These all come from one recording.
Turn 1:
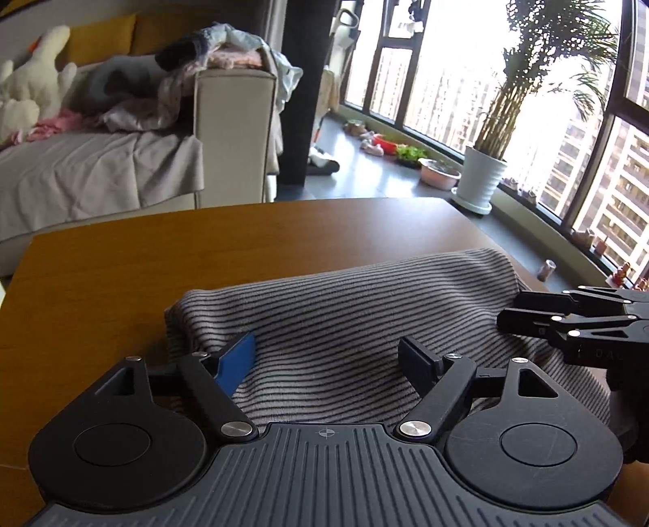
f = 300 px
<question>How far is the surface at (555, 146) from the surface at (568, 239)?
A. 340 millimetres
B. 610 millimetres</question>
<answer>B</answer>
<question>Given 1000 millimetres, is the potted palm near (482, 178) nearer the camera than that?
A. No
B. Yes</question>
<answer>A</answer>
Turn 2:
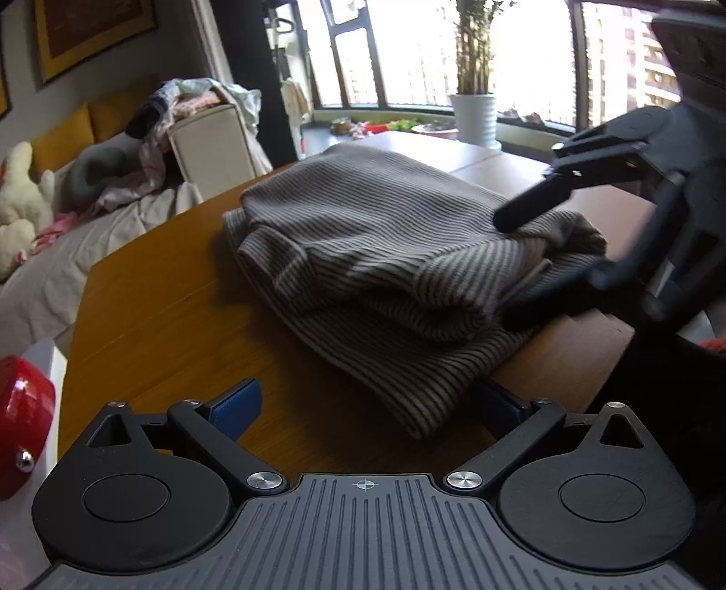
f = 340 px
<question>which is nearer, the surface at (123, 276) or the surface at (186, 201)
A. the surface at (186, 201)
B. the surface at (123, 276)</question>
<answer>B</answer>
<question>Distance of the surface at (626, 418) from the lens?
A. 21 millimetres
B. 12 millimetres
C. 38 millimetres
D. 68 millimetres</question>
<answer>D</answer>
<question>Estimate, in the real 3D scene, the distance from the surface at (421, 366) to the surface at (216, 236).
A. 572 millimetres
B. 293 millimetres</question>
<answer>B</answer>
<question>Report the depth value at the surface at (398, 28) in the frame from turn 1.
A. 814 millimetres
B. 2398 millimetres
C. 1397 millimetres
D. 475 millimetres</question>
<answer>B</answer>
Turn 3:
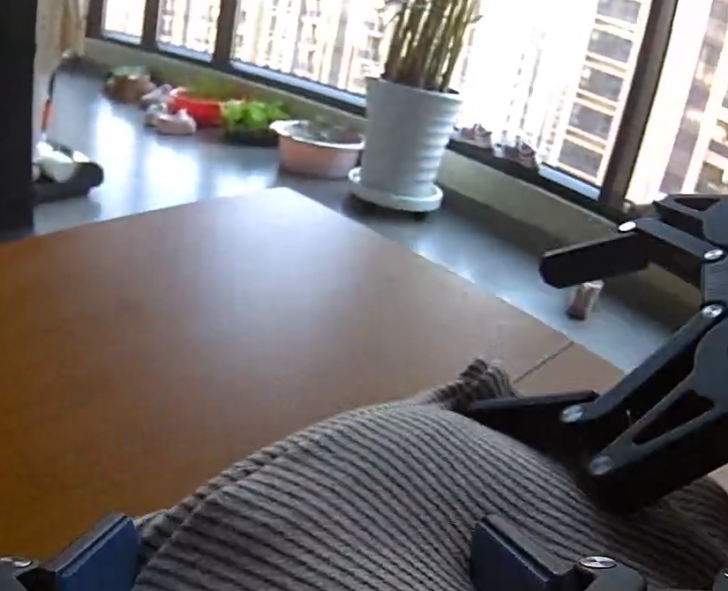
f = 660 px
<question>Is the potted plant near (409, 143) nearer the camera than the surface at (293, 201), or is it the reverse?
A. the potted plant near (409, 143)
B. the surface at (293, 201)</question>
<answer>B</answer>
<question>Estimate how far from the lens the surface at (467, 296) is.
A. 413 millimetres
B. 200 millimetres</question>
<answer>A</answer>
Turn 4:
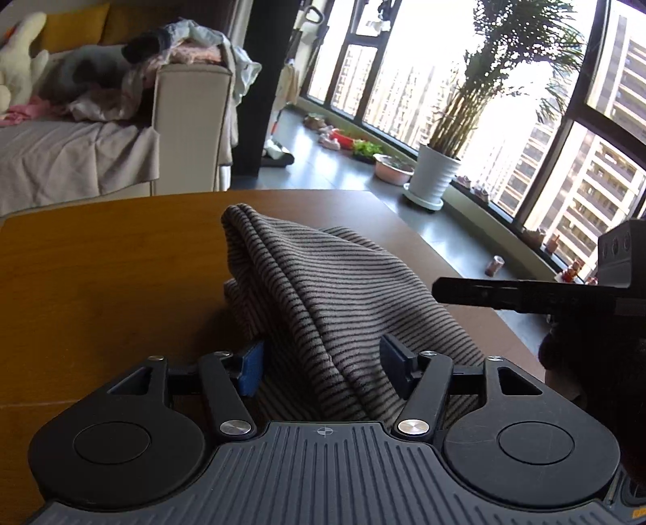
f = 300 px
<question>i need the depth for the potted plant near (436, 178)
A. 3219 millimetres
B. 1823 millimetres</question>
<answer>B</answer>
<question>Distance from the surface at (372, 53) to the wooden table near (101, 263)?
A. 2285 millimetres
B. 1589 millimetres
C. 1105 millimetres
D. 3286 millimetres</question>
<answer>D</answer>
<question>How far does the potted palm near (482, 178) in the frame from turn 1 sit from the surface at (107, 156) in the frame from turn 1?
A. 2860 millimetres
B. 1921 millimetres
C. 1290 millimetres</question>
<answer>B</answer>
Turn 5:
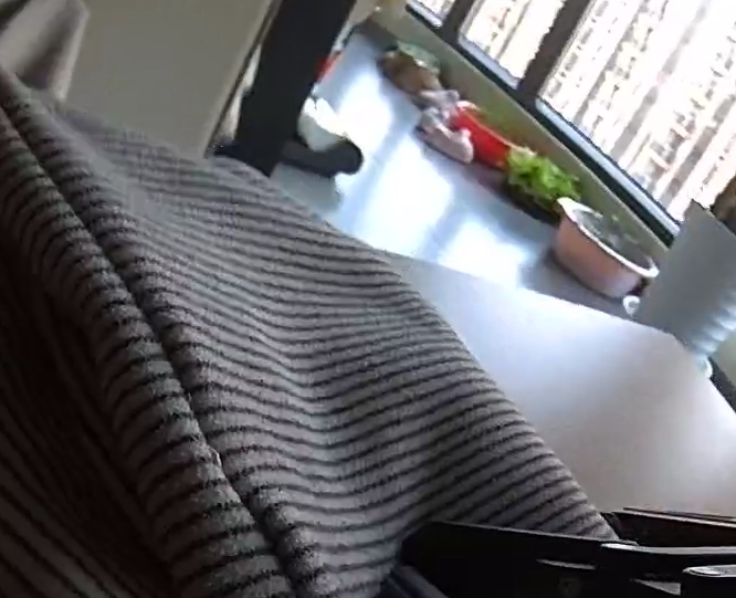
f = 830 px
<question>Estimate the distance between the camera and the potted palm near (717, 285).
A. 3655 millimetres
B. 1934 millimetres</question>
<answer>B</answer>
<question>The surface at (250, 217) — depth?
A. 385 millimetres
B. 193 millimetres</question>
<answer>B</answer>
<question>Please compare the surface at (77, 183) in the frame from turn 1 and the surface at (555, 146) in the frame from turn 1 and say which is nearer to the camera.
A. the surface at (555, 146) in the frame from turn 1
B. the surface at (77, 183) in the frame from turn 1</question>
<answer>B</answer>
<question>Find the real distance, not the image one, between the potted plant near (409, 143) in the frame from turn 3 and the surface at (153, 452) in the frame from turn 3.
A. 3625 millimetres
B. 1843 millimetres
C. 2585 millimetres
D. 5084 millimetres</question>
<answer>B</answer>
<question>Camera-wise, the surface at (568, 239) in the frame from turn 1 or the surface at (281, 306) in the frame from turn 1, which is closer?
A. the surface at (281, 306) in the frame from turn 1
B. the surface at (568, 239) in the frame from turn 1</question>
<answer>A</answer>
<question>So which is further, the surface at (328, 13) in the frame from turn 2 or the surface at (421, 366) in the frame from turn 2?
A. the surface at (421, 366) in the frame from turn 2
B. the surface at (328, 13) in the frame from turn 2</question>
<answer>B</answer>
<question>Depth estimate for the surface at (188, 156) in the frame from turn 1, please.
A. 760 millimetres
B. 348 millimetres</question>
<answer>A</answer>
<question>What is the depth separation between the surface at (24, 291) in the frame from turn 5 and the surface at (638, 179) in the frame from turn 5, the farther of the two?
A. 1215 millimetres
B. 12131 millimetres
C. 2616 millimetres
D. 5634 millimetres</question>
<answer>C</answer>
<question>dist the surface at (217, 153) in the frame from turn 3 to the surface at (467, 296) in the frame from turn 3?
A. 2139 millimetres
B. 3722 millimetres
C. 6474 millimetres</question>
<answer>A</answer>
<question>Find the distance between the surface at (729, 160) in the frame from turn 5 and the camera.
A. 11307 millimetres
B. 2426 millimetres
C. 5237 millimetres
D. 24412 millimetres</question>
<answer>B</answer>
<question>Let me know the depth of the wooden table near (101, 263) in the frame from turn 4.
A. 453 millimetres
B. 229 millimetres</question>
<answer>B</answer>
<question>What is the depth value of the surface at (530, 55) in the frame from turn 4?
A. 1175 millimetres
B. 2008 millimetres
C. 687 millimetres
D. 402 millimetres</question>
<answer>A</answer>
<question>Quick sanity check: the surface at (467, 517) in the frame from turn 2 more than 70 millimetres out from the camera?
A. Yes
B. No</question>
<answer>B</answer>
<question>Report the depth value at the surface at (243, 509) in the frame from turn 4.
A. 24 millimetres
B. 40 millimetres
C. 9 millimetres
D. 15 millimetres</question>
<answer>B</answer>
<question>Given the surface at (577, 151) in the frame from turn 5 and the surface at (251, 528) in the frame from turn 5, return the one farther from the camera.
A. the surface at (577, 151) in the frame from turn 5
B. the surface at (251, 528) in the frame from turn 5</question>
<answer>A</answer>
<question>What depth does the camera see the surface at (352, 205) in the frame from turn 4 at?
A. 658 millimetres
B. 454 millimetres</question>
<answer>B</answer>
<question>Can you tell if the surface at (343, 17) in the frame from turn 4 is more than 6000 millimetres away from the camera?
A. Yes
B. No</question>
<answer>B</answer>
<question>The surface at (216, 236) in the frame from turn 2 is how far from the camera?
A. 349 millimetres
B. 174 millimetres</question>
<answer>A</answer>
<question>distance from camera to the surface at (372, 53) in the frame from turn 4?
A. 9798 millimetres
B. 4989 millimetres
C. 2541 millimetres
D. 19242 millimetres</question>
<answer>C</answer>
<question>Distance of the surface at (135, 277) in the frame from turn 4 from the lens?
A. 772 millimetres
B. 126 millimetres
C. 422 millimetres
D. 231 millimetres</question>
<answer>D</answer>
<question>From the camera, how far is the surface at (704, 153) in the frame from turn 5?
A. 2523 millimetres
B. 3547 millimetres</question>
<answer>A</answer>
